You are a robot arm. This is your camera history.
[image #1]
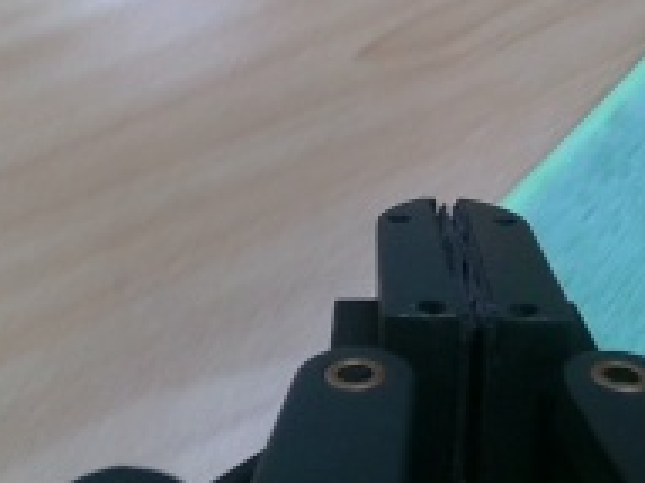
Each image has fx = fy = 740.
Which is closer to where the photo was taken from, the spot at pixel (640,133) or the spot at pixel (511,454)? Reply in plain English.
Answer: the spot at pixel (511,454)
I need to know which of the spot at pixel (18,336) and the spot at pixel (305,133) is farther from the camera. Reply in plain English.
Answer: That's the spot at pixel (305,133).
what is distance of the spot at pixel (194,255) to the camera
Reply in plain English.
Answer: Maybe 16.5 centimeters.
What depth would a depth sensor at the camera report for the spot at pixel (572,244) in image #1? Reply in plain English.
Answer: 16.7 centimeters.
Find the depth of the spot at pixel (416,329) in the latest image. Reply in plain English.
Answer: 8.2 centimeters from the camera.
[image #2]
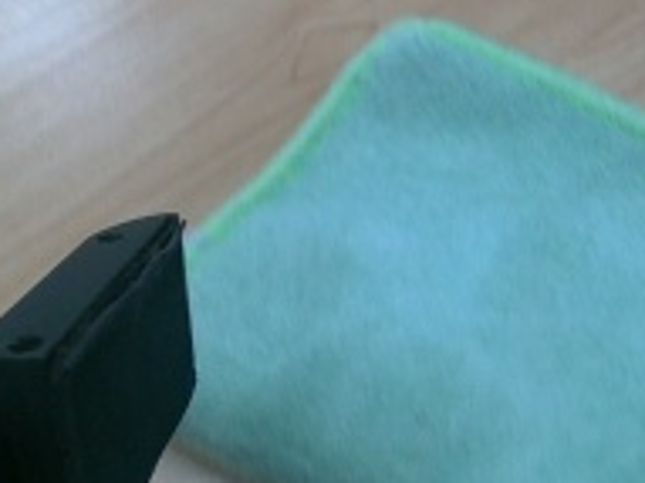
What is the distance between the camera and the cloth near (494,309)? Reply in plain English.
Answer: 16.2 centimeters from the camera.
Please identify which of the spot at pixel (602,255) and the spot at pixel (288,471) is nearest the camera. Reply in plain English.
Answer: The spot at pixel (288,471) sits closer.
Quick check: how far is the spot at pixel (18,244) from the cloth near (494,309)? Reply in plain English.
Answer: Just about 11.3 centimeters.
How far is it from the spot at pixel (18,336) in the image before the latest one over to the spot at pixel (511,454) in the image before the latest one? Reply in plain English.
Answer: Roughly 11.2 centimeters in a straight line.
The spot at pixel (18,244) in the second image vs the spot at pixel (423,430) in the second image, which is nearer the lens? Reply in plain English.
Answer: That would be the spot at pixel (423,430) in the second image.
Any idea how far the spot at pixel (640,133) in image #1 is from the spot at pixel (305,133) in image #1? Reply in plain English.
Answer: My estimate is 8.6 centimeters.
